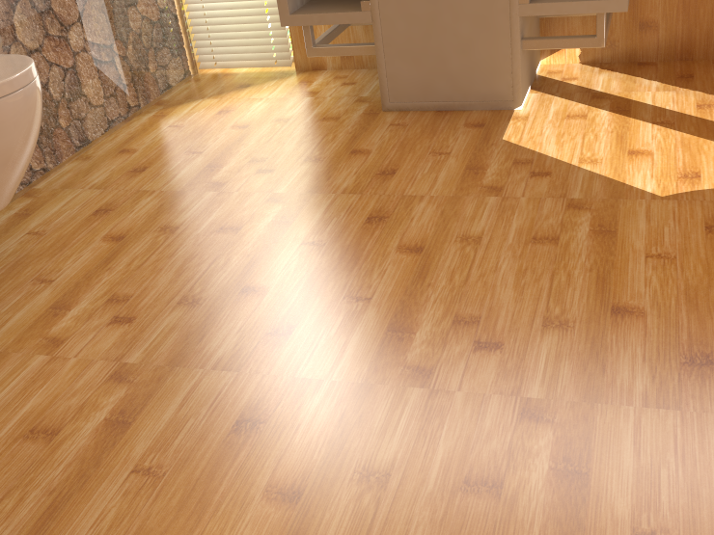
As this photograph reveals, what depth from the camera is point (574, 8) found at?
261 cm

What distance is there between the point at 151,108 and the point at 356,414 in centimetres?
214

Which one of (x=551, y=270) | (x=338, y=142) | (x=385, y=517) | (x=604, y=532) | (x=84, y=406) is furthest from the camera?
(x=338, y=142)

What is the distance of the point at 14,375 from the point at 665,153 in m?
1.76

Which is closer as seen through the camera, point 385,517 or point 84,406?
point 385,517

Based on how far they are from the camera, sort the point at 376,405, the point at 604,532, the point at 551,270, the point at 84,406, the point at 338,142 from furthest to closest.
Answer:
1. the point at 338,142
2. the point at 551,270
3. the point at 84,406
4. the point at 376,405
5. the point at 604,532

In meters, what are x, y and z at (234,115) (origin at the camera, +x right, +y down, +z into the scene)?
(-0.44, -0.55, 3.14)

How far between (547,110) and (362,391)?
5.02ft

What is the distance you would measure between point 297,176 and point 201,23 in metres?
1.34

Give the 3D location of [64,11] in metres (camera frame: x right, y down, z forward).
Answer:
(-0.96, -0.84, 2.85)

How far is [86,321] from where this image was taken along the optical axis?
6.44 ft

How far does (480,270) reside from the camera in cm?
194

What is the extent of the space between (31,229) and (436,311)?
1.28 metres

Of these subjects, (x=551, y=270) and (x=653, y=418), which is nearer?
(x=653, y=418)

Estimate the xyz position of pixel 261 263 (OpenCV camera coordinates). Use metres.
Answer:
(-0.23, -0.01, 2.10)

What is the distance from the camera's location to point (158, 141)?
2989 mm

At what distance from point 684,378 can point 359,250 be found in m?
0.86

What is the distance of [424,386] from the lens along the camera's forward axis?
1593mm

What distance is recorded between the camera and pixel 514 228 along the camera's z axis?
6.87ft

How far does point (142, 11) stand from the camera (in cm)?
328

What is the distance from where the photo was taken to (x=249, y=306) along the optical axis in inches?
76.0

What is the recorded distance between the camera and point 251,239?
223 cm

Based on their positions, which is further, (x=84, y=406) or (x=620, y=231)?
(x=620, y=231)
